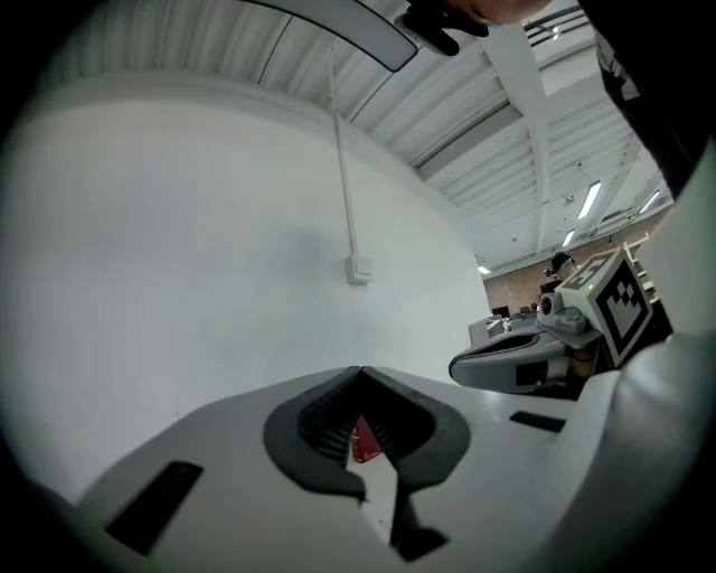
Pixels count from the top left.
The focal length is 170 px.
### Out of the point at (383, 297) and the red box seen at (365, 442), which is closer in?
The point at (383, 297) and the red box seen at (365, 442) differ in depth, and the closer of them is the red box seen at (365, 442).

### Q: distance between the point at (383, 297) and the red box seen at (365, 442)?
The distance from the point at (383, 297) to the red box seen at (365, 442) is 47 centimeters.

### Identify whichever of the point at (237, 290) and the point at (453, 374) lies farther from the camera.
From the camera's viewpoint, the farther of the point at (237, 290) and the point at (453, 374) is the point at (237, 290).

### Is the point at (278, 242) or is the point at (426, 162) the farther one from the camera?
For the point at (278, 242) versus the point at (426, 162), the deeper object is the point at (426, 162).

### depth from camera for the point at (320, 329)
The distance between the lens and the point at (320, 329) is 44 centimeters.

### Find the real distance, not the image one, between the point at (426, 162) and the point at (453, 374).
A straight line from the point at (426, 162) to the point at (453, 374) would be 176 centimeters long.

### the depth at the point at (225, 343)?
The point at (225, 343) is at a depth of 30 centimeters.

